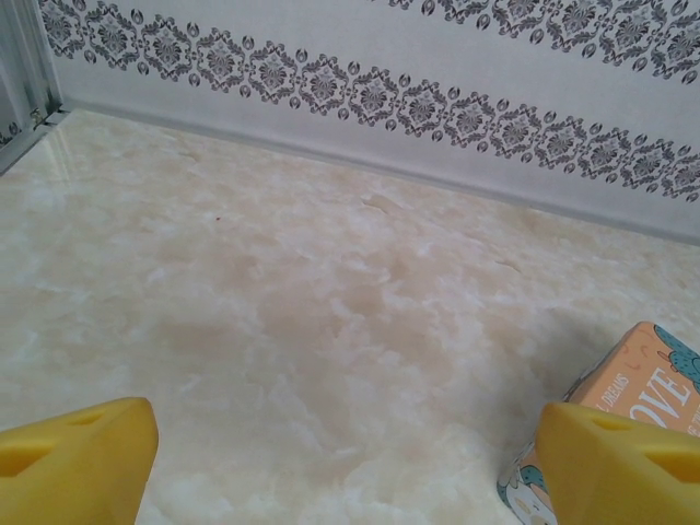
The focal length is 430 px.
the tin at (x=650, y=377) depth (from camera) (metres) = 0.296
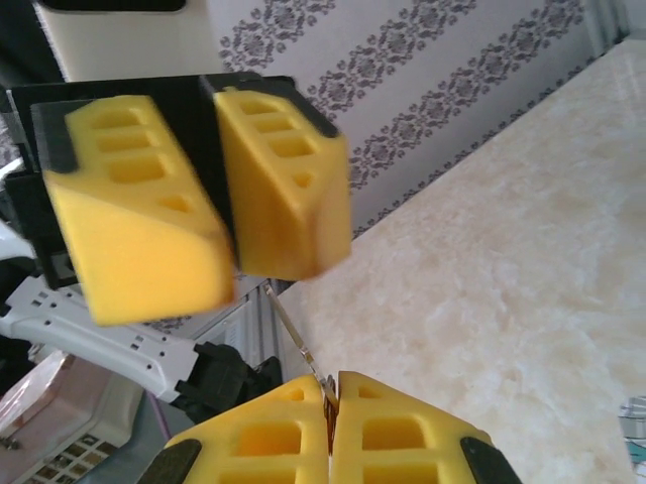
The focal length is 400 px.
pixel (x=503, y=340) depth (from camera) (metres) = 0.410
